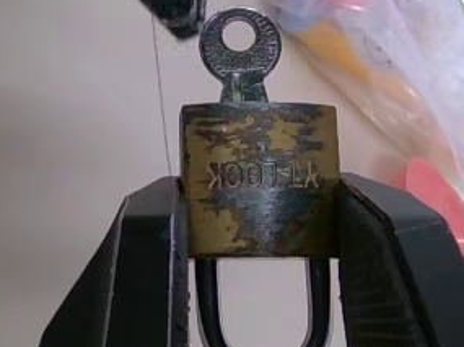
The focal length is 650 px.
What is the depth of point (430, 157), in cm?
49.5
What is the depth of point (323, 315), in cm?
10.2
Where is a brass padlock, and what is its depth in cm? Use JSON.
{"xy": [261, 160], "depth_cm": 9.6}
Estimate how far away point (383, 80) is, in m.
0.456
